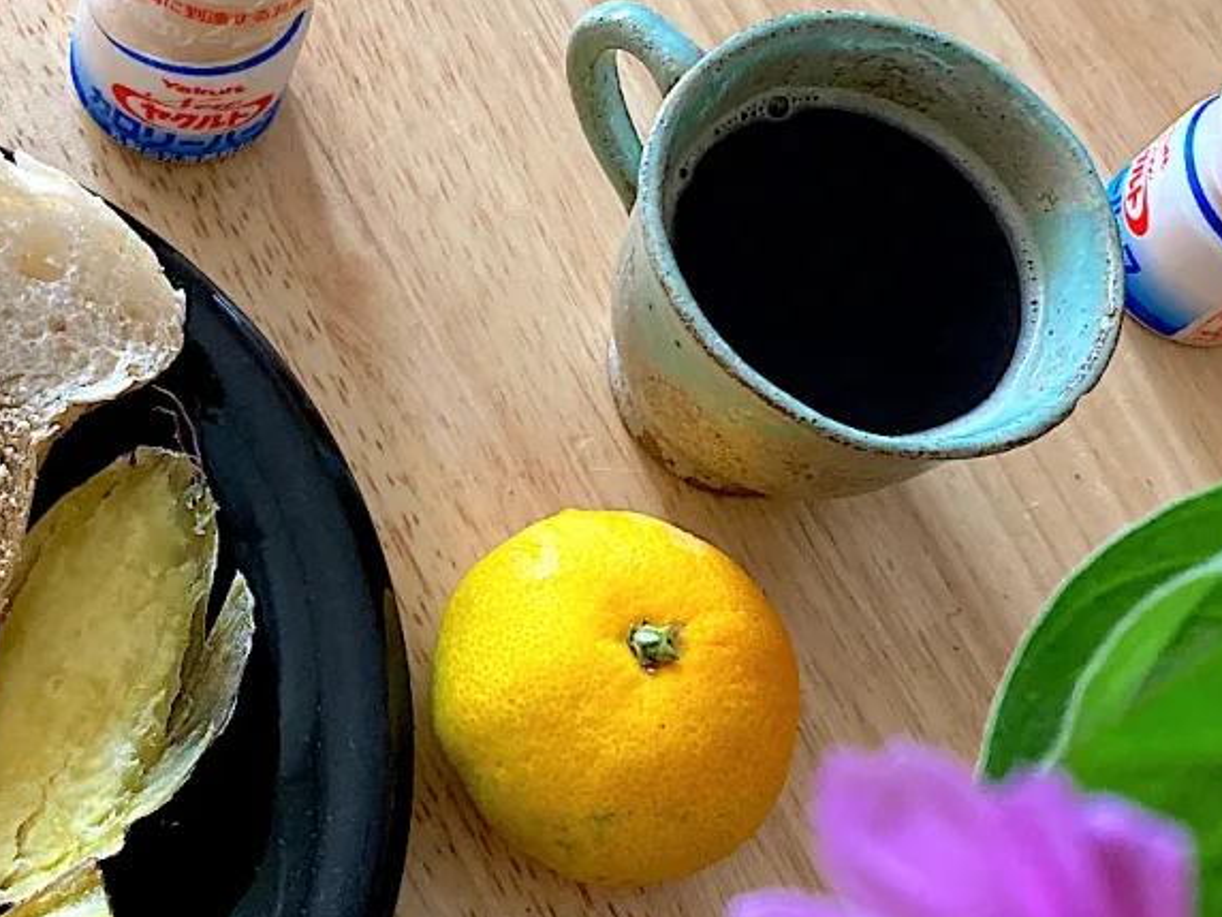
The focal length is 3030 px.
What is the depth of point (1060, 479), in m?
0.58
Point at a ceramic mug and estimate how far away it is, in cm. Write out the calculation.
Pixel: (906, 92)
Edge pixels: (594, 152), (1120, 328)
Apparent size = √((1120 - 594)² + (328 - 152)²) = 555 px
Real size ≈ 9.5 cm
Distance = focal length · real size / apparent size = 3030 · 9.5 / 555 = 51.9 cm
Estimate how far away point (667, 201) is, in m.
0.52
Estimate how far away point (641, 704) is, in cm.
50.7
